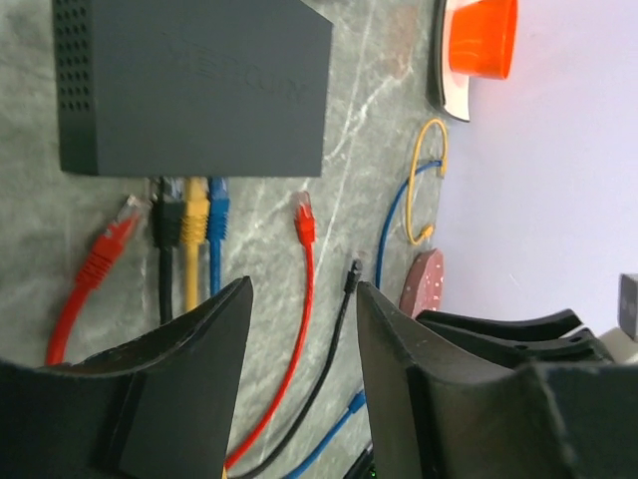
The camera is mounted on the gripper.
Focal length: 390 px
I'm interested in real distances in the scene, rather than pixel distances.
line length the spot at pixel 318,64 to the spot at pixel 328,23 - 2.8 cm
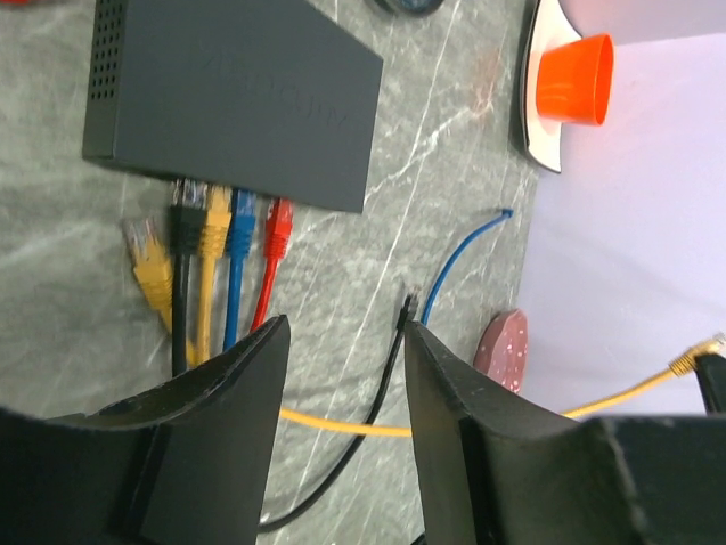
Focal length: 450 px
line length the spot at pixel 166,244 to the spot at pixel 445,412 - 16.7 cm
